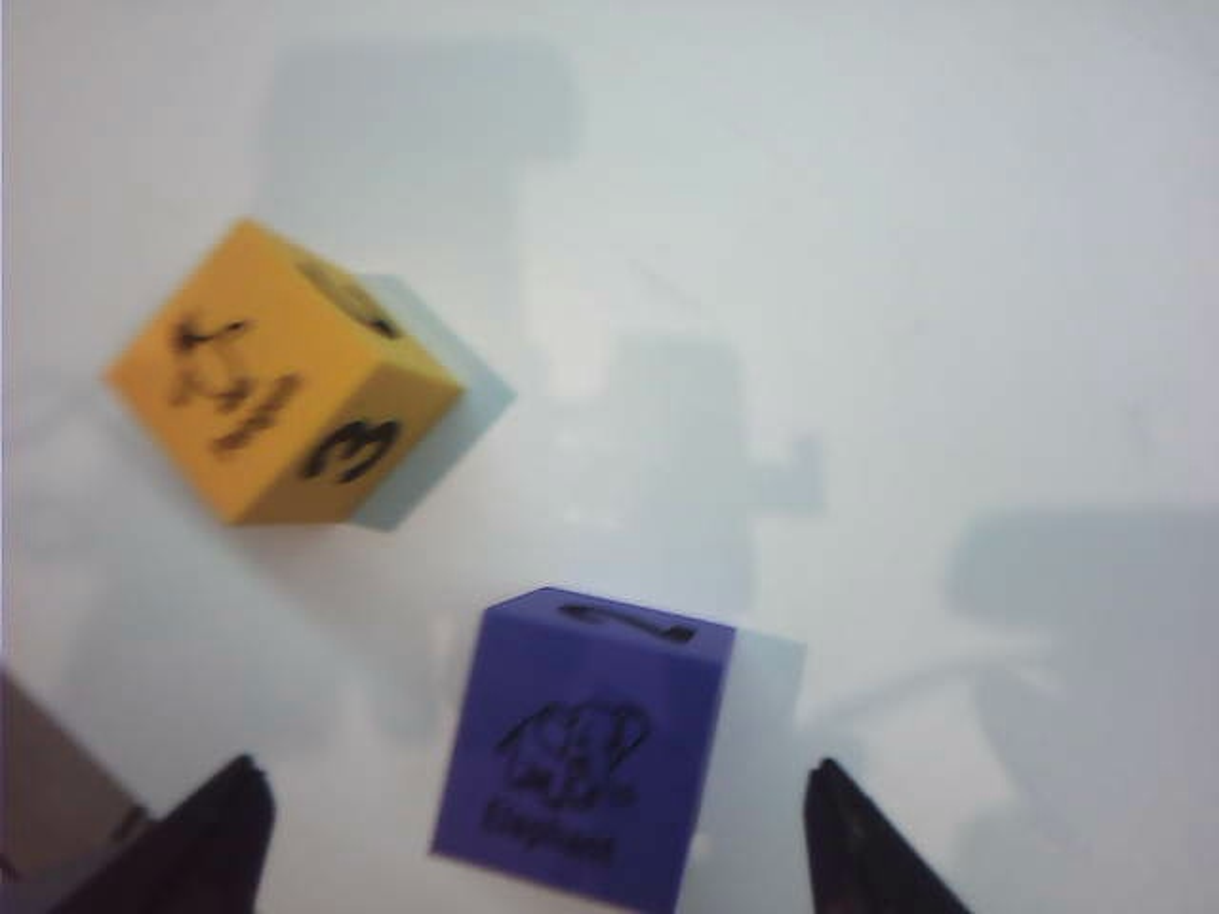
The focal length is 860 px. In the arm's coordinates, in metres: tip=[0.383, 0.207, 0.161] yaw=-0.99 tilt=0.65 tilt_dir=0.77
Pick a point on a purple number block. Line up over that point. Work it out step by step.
Purple number block: pixel (581, 751)
Going straight down, the gripper lands at: (634, 676)
Error right in the picture ~ -0.010 m
Error up in the picture ~ -0.015 m
Picture right, in the arm's axes = (cos(yaw), sin(yaw)) = (cos(-0.99), sin(-0.99)) = (0.549, -0.836)
Picture up, in the arm's axes = (-sin(yaw), cos(yaw)) = (0.836, 0.549)
Move = error right * picture right + error up * picture up = -0.010 * (0.549, -0.836) + (-0.015) * (0.836, 0.549) = (-0.018, 0.000) m
Target = tip + move = (0.383, 0.207) + (-0.018, 0.000) = (0.365, 0.207) m
Length of the move = sqrt((-0.018)**2 + 0.000**2) = 0.018 m
Already lined up (within 0.02 m)? 0.018 < 0.02, so yes
